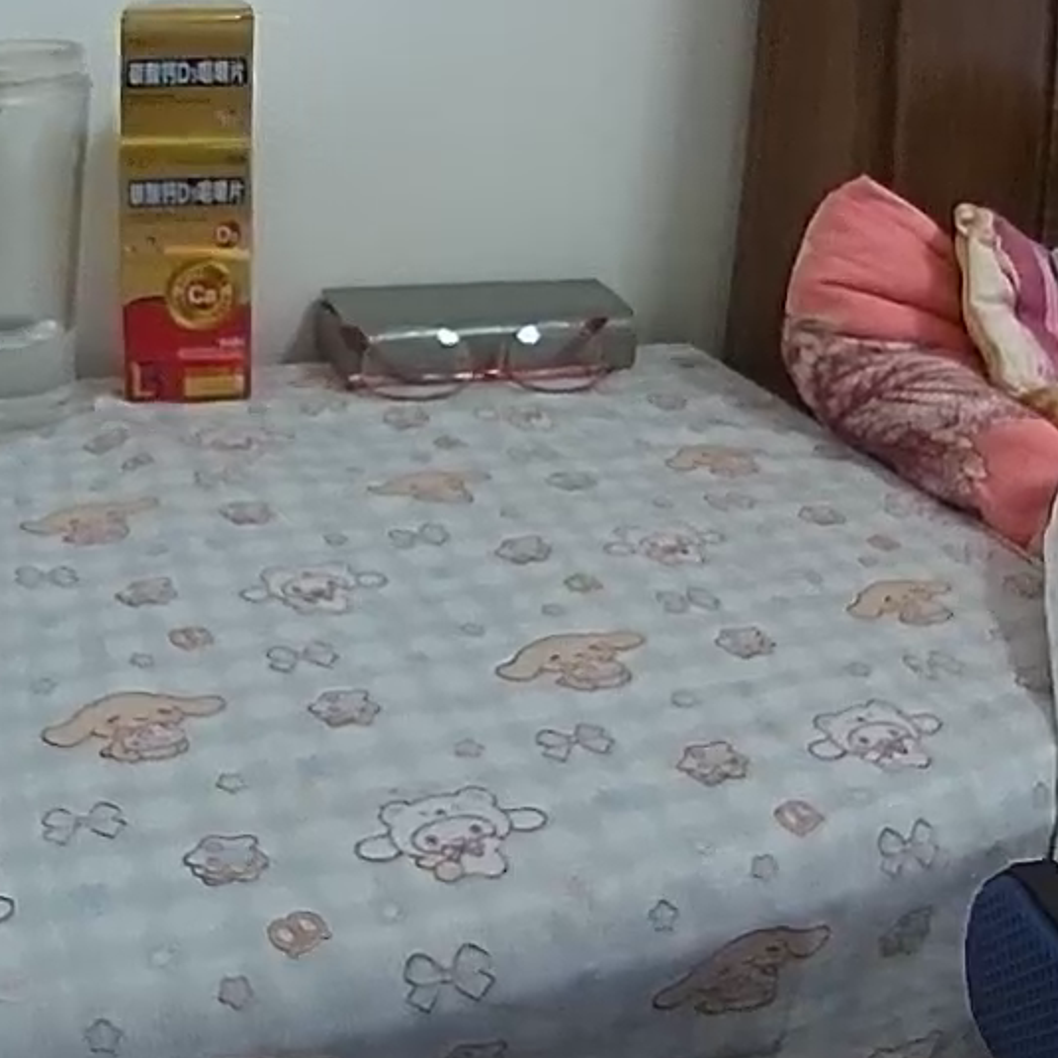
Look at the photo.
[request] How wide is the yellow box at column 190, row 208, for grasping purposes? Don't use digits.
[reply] fifty-eight millimetres
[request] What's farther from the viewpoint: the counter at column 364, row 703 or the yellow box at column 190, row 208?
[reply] the yellow box
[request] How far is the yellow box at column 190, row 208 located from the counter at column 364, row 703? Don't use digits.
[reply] two hundred sixty-four millimetres
